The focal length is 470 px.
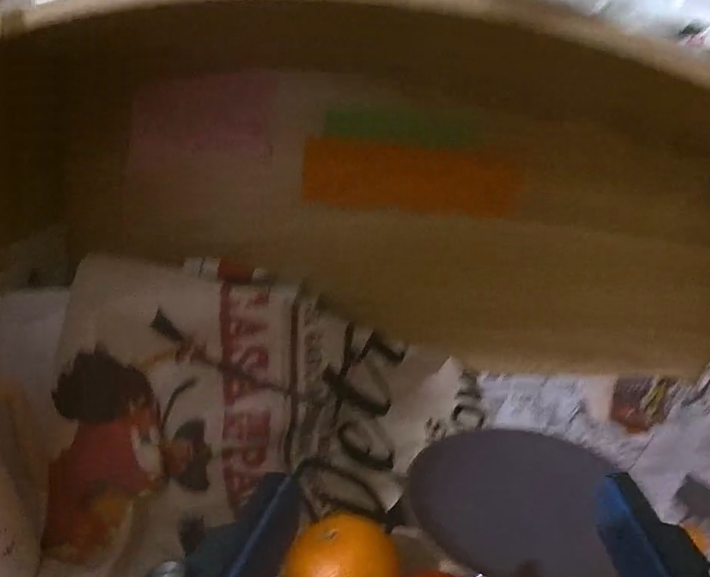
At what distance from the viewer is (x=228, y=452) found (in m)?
0.34

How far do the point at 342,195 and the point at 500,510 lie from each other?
30.5 cm

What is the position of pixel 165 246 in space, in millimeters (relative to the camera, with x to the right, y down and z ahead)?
(-190, -46, 438)

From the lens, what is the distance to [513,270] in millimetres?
451

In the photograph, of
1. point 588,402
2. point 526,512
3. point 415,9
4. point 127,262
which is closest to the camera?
point 415,9

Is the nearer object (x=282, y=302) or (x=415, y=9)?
(x=415, y=9)

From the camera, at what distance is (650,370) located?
1.585 ft

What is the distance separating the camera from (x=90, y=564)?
0.25 m

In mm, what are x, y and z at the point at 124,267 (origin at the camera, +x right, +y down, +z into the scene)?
(-178, -21, 328)

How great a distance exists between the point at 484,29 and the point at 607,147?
0.27 metres

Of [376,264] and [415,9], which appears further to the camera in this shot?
[376,264]

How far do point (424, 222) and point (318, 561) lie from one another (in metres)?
0.32

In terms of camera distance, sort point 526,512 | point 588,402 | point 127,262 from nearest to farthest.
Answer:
point 526,512, point 127,262, point 588,402

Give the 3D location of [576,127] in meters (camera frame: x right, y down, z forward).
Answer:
(0.210, -0.167, 0.408)

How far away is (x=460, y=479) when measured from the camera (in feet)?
1.11

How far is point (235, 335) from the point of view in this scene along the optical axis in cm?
33.3

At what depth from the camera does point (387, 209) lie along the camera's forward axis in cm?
43.5

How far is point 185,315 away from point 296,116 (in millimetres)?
205

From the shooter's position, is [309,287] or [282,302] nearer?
[282,302]

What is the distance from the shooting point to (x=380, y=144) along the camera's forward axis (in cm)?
41.8

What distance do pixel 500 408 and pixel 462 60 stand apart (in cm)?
34.5

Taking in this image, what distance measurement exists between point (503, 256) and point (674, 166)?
0.23 meters

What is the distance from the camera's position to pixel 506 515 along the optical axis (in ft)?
0.99
